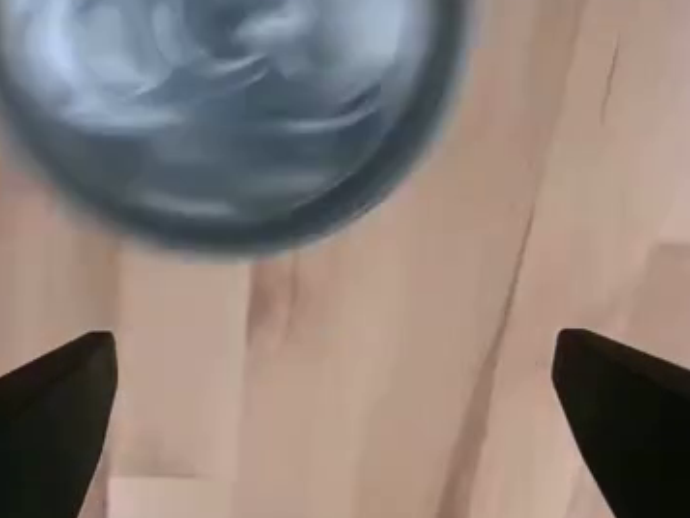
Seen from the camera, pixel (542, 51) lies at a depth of 0.19 meters.
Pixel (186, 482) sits 0.23 meters from the camera.
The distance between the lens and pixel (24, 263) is 0.18 meters.
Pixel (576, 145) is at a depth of 0.20 meters.
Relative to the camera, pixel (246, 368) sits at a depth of 0.21 meters.
